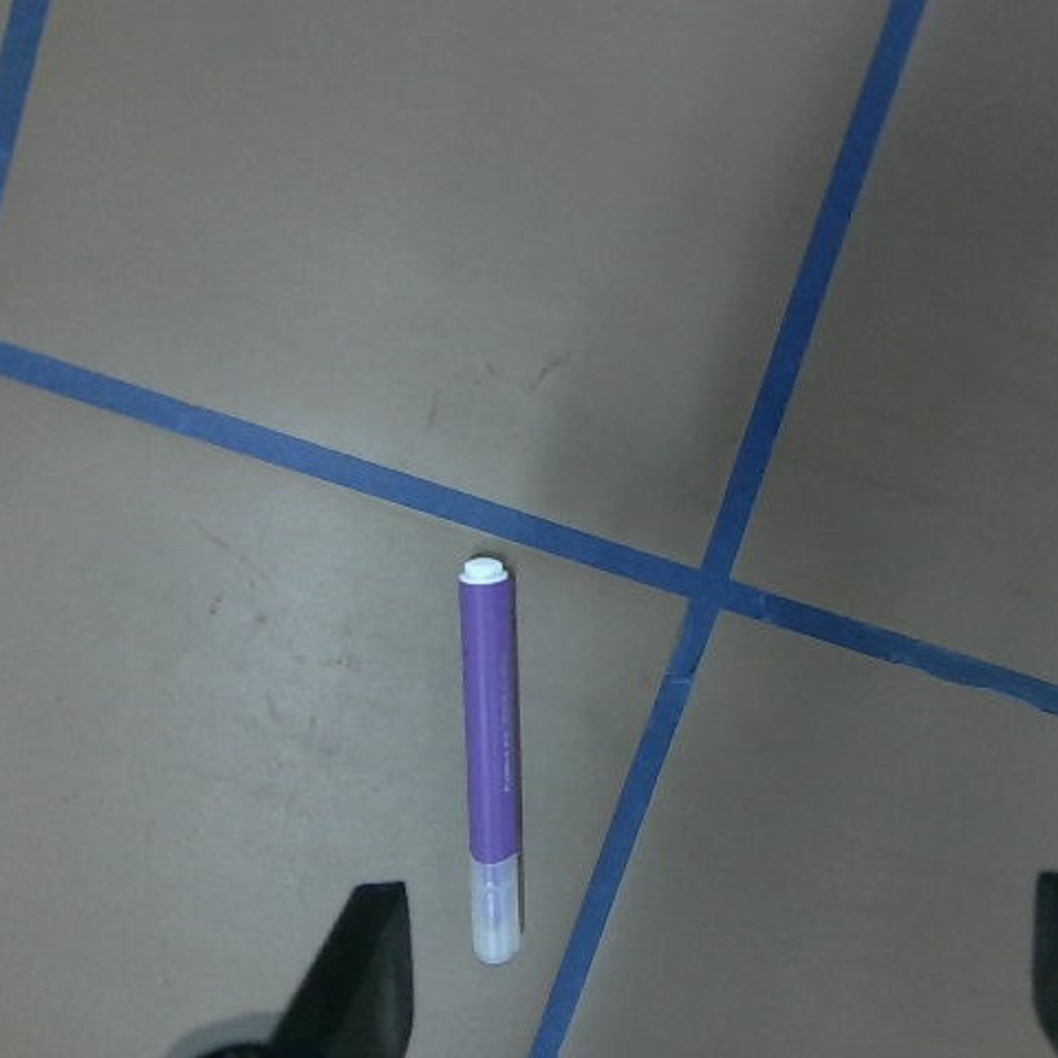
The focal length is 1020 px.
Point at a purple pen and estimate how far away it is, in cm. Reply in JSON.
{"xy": [486, 589], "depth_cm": 31.4}
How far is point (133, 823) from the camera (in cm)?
33.4
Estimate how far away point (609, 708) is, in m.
0.336
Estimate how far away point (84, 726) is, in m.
0.327
